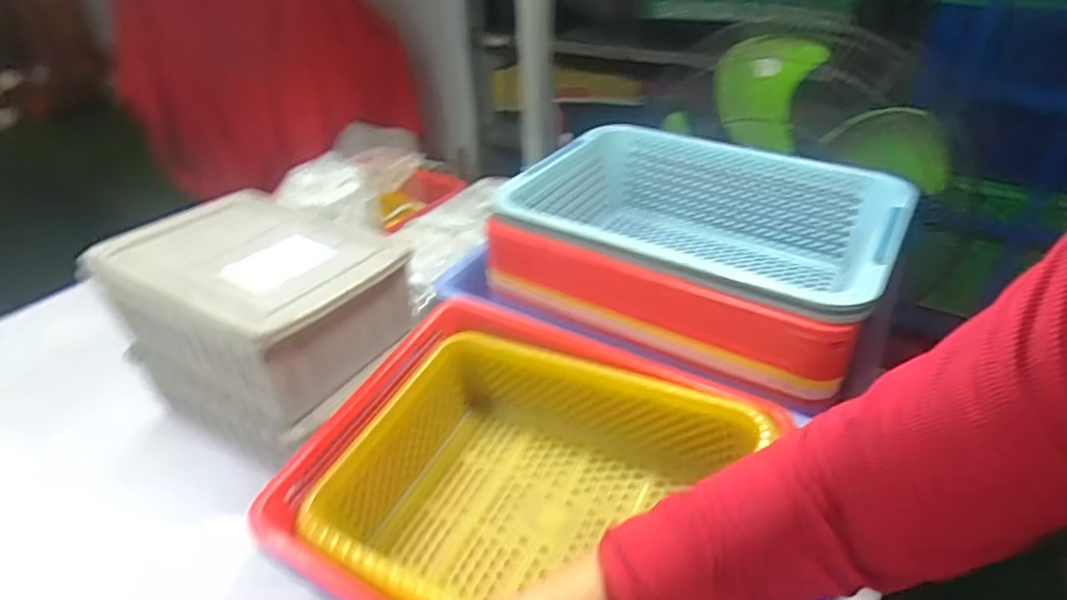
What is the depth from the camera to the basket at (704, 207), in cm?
71.0
